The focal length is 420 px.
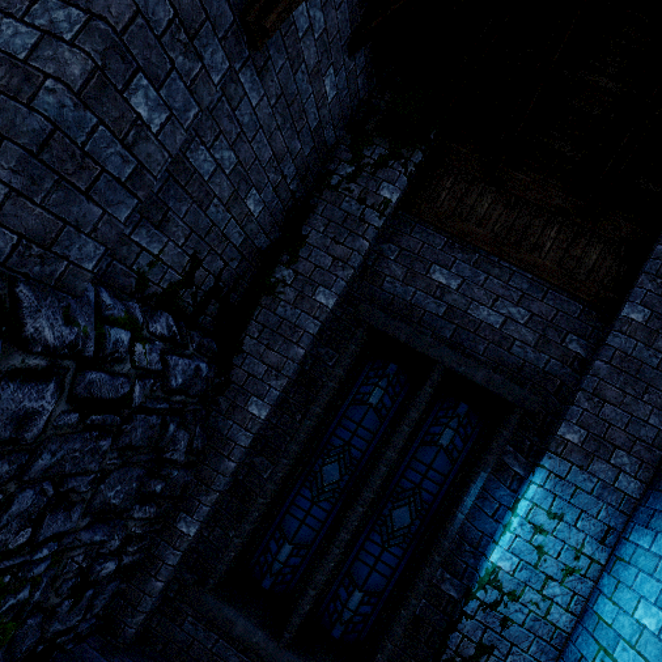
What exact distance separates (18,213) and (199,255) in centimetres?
193

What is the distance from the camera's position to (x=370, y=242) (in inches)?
200

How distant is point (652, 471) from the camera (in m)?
3.92

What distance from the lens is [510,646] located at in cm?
376

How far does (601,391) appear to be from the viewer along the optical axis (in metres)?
4.18

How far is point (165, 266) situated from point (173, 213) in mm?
475

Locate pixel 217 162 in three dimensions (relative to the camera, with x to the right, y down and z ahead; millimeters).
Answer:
(-958, -1434, 3843)

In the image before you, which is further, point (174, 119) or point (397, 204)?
point (397, 204)

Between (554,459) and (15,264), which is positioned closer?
(15,264)

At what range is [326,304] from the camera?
4924 millimetres

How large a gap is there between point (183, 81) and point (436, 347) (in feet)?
11.0

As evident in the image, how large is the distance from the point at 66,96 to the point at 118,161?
1.43 feet

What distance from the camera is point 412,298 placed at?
5.06m

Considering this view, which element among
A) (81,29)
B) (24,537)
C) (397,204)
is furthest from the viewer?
(397,204)

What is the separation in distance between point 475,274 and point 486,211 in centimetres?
81

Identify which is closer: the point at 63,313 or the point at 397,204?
the point at 63,313

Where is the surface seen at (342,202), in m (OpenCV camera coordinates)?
(0.16, -1.53, 5.19)

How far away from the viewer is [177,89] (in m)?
2.79

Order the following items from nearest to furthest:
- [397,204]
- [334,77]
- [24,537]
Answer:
[24,537] → [334,77] → [397,204]

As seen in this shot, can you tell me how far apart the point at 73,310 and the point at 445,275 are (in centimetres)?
381

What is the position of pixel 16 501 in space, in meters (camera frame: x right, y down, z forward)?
(-2.00, 1.10, 2.75)

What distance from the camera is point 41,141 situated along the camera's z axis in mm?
2255

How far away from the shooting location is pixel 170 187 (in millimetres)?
3514
